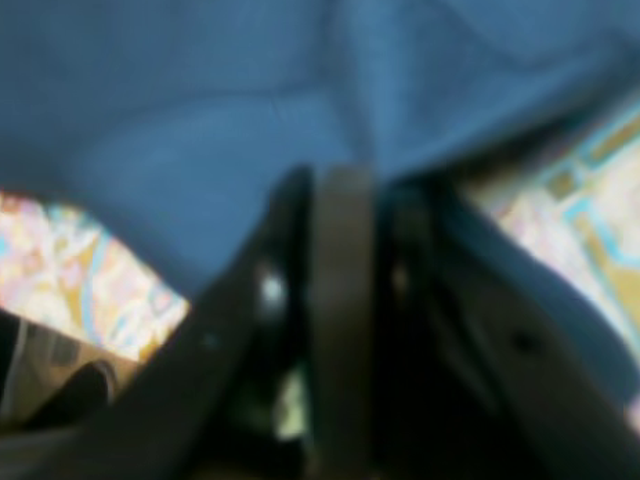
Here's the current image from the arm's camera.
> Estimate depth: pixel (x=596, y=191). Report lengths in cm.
19.5
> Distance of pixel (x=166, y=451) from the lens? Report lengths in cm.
6.8
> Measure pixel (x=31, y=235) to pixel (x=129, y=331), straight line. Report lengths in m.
0.068
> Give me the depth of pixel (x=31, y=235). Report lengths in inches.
12.5
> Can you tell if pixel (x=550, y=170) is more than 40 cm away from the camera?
no
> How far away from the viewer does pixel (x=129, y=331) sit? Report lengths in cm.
28.4
